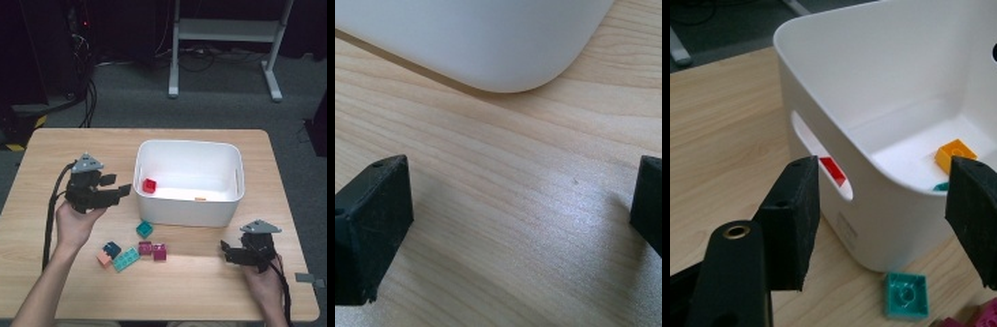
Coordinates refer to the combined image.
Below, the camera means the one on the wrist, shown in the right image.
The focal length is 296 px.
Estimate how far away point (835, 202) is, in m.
0.223
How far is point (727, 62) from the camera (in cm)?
41.6
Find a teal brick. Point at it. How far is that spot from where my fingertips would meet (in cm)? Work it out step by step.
Where the fingertips would meet: at (882, 180), depth ≈ 11.2 cm
Teal brick: at (907, 294), depth ≈ 24.0 cm
Ahead = object depth - fingertip depth = 24.0 - 11.2 = 12.8 cm
Right of the fingertips ≈ 3.3 cm
Down from the fingertips ≈ 10.1 cm
Distance = sqrt(ahead^2 + right^2 + down^2) = sqrt(12.8^2 + 3.3^2 + 10.1^2) = 16.6 cm
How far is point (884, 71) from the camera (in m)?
0.325
